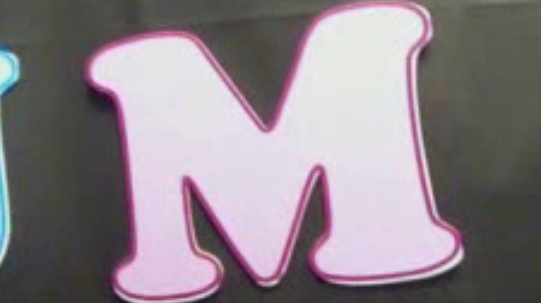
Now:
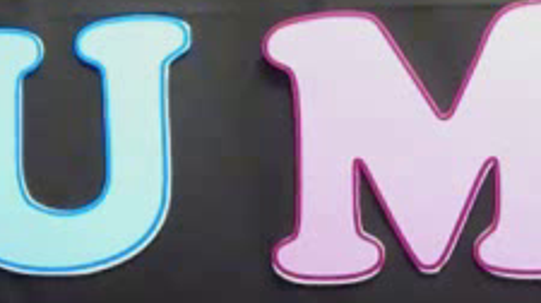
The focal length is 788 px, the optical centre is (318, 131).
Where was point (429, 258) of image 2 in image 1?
[266, 271]
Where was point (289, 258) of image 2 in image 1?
[129, 280]
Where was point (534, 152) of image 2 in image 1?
[361, 158]
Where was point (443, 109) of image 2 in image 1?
[266, 121]
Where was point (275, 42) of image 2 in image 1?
[98, 66]
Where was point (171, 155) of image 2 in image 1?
[8, 185]
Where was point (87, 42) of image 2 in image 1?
out of view
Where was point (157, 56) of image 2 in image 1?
out of view
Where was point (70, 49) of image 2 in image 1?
out of view
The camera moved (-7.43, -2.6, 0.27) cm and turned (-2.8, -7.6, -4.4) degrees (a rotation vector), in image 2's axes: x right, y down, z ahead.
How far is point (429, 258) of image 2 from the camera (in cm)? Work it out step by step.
Match in image 1: (266, 271)
Lens distortion: too large to triangulate
Estimated depth ≈ 79.9 cm
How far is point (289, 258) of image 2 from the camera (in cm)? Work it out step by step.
Match in image 1: (129, 280)
Lens distortion: too large to triangulate
Estimated depth ≈ 82.1 cm
